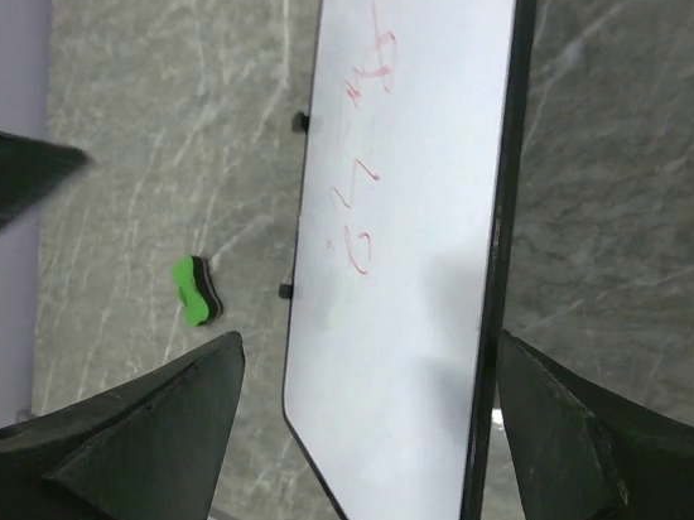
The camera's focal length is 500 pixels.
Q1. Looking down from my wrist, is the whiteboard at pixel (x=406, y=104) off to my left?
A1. Nope.

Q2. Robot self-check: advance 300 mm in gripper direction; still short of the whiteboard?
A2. Nope.

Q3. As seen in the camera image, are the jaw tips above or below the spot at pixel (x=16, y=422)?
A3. Above.

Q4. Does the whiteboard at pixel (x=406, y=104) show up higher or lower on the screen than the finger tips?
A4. Higher.

